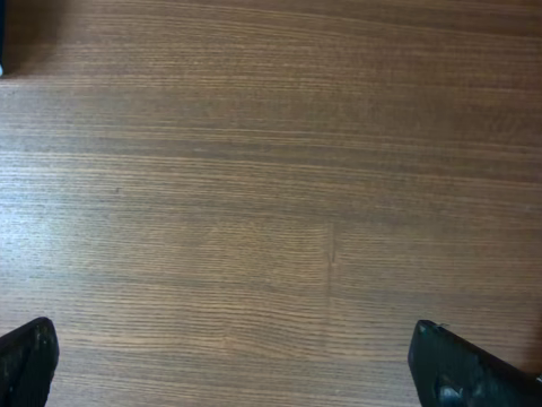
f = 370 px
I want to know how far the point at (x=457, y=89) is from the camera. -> 30.9 cm
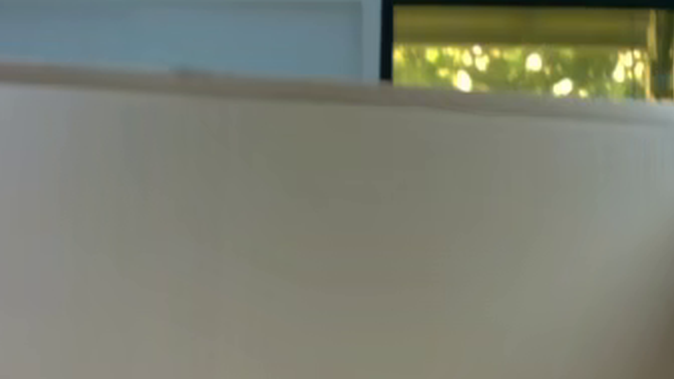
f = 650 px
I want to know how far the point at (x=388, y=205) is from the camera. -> 83.9 cm
